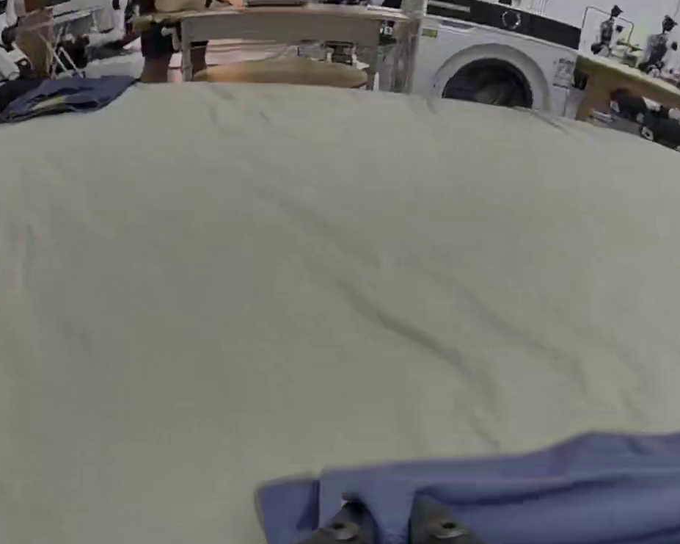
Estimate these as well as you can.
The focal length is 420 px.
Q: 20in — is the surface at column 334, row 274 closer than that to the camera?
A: Yep
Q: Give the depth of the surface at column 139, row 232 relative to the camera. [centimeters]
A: 38.0cm
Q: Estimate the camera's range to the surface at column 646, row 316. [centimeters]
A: 33.3cm
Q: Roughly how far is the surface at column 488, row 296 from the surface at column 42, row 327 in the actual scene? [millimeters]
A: 361mm
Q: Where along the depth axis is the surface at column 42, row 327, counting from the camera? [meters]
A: 0.272m
